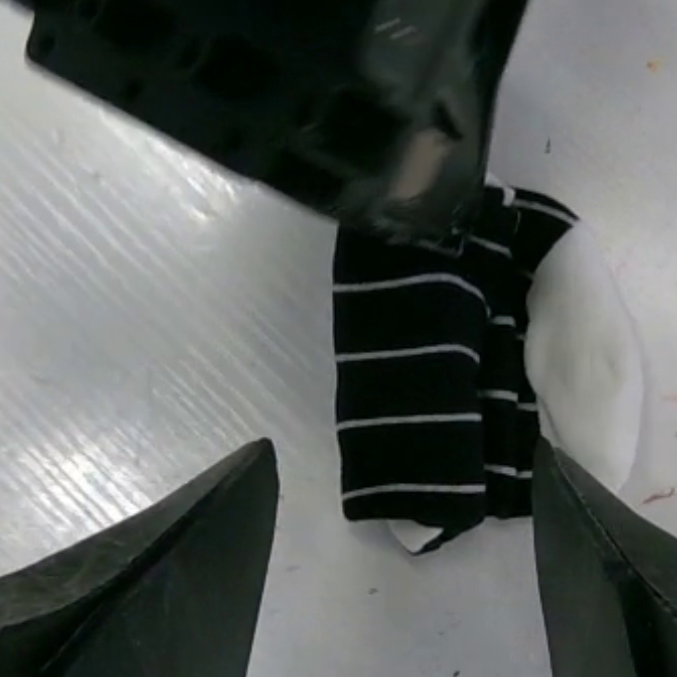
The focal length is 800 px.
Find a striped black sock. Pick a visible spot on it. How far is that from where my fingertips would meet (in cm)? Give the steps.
Where the fingertips would meet: at (401, 465), depth ≈ 14.9 cm
Striped black sock: at (438, 412), depth ≈ 18.0 cm
Ahead = object depth - fingertip depth = 18.0 - 14.9 = 3.1 cm
Right of the fingertips ≈ 0.7 cm
Down from the fingertips ≈ -0.8 cm
Distance = sqrt(ahead^2 + right^2 + down^2) = sqrt(3.1^2 + 0.7^2 + (-0.8)^2) = 3.3 cm
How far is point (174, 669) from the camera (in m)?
0.091
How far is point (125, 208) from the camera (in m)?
0.204
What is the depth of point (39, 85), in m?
0.206
